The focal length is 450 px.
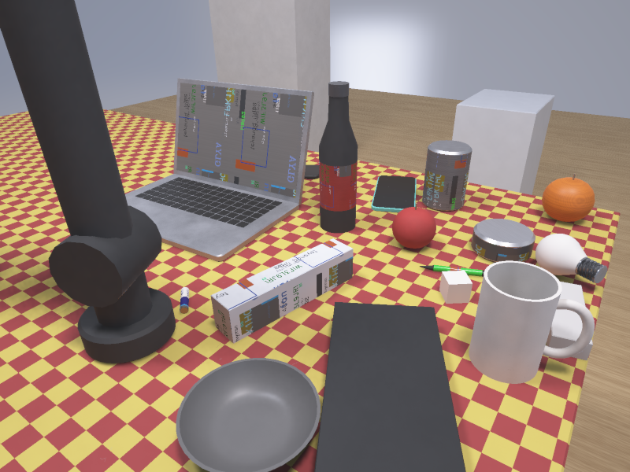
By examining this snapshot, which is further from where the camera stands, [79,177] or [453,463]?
[79,177]

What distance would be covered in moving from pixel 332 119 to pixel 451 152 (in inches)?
8.63

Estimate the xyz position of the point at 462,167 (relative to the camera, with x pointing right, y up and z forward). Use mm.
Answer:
(249, 115, 756)

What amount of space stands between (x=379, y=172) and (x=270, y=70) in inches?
68.37

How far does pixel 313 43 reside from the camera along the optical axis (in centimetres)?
243.6

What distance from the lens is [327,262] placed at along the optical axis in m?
0.57

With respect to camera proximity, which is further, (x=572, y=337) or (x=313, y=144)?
(x=313, y=144)

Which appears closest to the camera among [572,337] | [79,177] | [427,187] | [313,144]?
[79,177]

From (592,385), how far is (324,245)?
1.25 meters

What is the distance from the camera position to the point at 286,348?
19.61 inches

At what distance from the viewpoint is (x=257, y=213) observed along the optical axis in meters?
0.77

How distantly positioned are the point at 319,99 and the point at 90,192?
2.34 meters

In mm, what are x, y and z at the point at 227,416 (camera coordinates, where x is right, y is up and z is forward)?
(-81, -167, 415)

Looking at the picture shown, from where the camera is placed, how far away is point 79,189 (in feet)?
1.33

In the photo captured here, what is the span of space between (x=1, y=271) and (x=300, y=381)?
19.77 inches

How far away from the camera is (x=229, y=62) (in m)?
2.62

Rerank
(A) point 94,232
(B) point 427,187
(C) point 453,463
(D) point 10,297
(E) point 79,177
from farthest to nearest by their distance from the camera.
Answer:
(B) point 427,187, (D) point 10,297, (A) point 94,232, (E) point 79,177, (C) point 453,463

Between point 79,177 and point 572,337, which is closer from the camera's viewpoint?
point 79,177

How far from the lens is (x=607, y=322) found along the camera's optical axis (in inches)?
65.23

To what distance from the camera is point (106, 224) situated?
429mm

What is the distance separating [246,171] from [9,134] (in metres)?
0.89

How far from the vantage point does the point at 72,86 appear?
0.37 meters

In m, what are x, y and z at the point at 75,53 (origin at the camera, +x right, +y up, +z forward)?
(-0.196, 0.150, 0.368)
